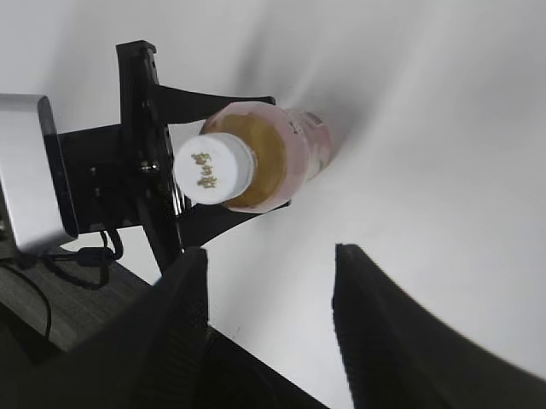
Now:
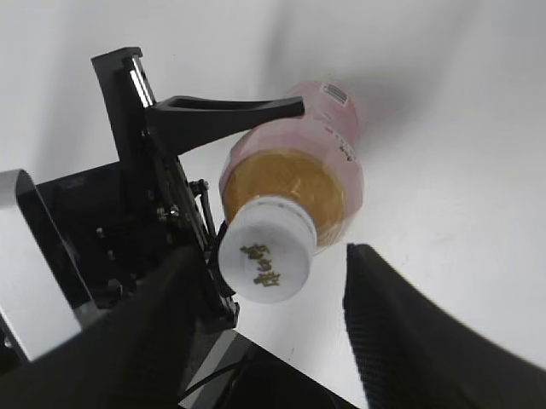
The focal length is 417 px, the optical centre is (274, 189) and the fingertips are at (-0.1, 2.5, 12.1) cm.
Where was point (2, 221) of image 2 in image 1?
[23, 122]
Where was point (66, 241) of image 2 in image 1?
[66, 173]
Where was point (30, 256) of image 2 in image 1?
[39, 169]
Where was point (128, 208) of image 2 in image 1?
[119, 155]
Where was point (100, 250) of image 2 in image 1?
[89, 188]
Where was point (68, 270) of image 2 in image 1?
[65, 198]
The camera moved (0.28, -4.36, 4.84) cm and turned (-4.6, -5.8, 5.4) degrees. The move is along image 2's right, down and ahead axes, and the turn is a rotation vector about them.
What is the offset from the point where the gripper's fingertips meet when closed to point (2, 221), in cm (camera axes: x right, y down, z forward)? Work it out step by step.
In image 1: (23, 122)
Lens distortion: small
Without the rotation = (23, 122) rotated by (4.6, 5.8, -5.4) degrees = (68, 113)
Disparity in y = 113 - 221 = -108 px
Pixels from centre = 113 - 189 = -76 px
Depth = (focal length * move down - pixels from centre * move ahead) / disparity = (417 * (-4.36) - (-76) * 4.84) / (-108) = (-1818.12 - (-367.84)) / (-108) = -1450.28 / (-108) = 13.4 cm
Right of the camera = (x - centre x) * depth / focal length = (2 - 274) * 13.4 / 417 = -8.7 cm
Down from the camera = (y - centre y) * depth / focal length = (221 - 189) * 13.4 / 417 = 1.0 cm
From the fingertips = (right, down, depth) - fingertips = (-8.7, 1.0, 13.4) - (-0.1, 2.5, 12.1) = (-8.6, -1.5, 1.3) cm
Between the fingers? no
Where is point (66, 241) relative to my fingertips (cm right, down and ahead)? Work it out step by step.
In image 1: (66, 173)
Lens distortion: small
Without the rotation = (66, 173) rotated by (4.6, 5.8, -5.4) degrees = (113, 158)
Disparity in y = 158 - 241 = -83 px
Pixels from centre = 158 - 189 = -31 px
Depth = (focal length * move down - pixels from centre * move ahead) / disparity = (417 * (-4.36) - (-31) * 4.84) / (-83) = (-1818.12 - (-150.04)) / (-83) = -1668.08 / (-83) = 20.1 cm
Right of the camera = (x - centre x) * depth / focal length = (66 - 274) * 20.1 / 417 = -10.0 cm
Down from the camera = (y - centre y) * depth / focal length = (241 - 189) * 20.1 / 417 = 2.5 cm
From the fingertips = (right, down, depth) - fingertips = (-10.0, 2.5, 20.1) - (-0.1, 2.5, 12.1) = (-9.9, 0.0, 8.0) cm
Between the fingers? no
